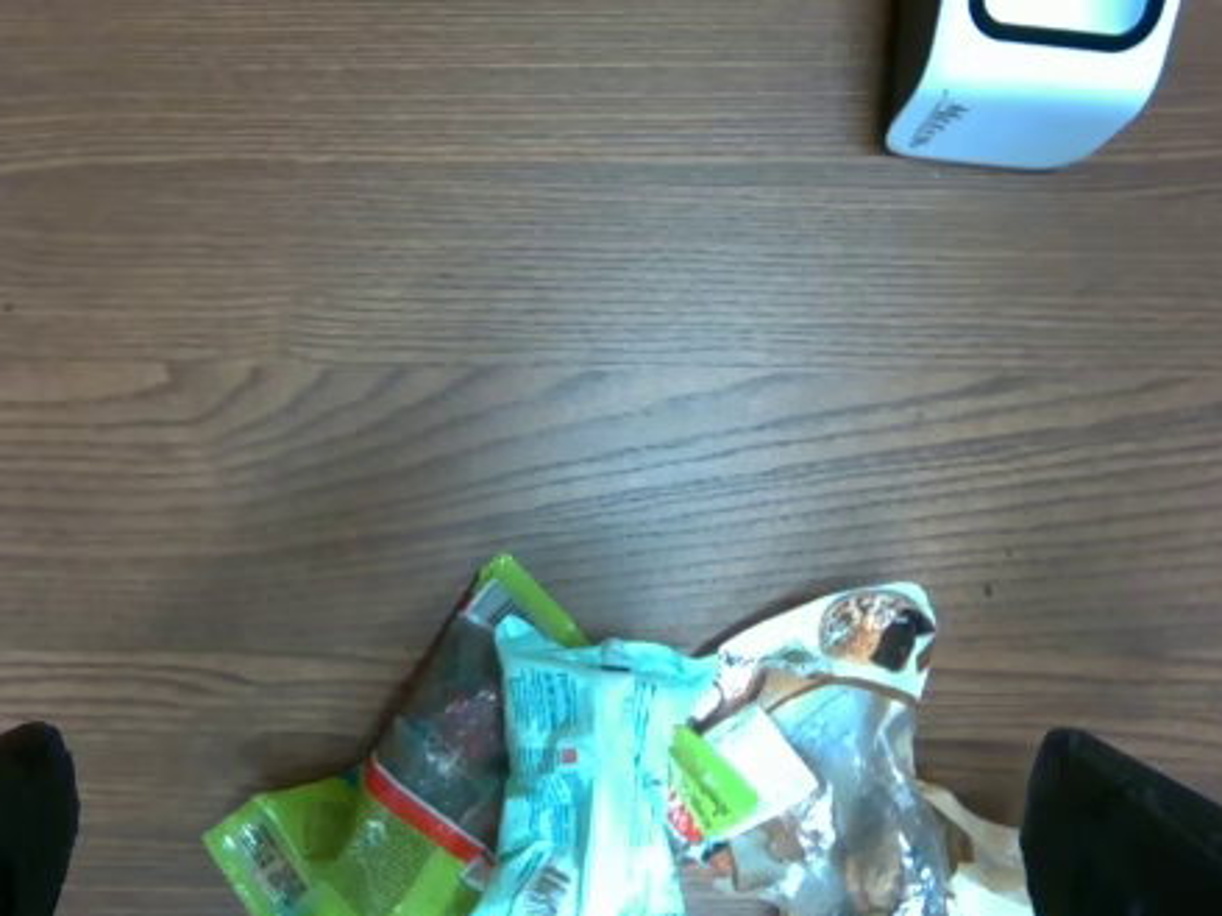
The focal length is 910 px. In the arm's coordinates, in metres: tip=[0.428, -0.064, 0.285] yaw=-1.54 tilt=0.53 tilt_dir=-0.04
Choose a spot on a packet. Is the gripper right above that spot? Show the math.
Packet: at (580, 900)
Going straight down, the gripper lands at: (504, 587)
Offset right in the picture ≈ 0.028 m
Offset up in the picture ≈ -0.106 m
Picture right, in the arm's axes = (cos(yaw), sin(yaw)) = (cos(-1.54), sin(-1.54)) = (0.031, -1.000)
Picture up, in the arm's axes = (-sin(yaw), cos(yaw)) = (1.000, 0.031)
Move = offset right × picture right + offset up × picture up = 0.028 × (0.031, -1.000) + (-0.106) × (1.000, 0.031) = (-0.105, -0.031) m
Target = tip + move = (0.428, -0.064) + (-0.105, -0.031) = (0.323, -0.095) m
Length of the move = √((-0.105)² + (-0.031)²) = 0.109 m
Lined up (within 0.02 m)? 0.109 ≥ 0.02, so no
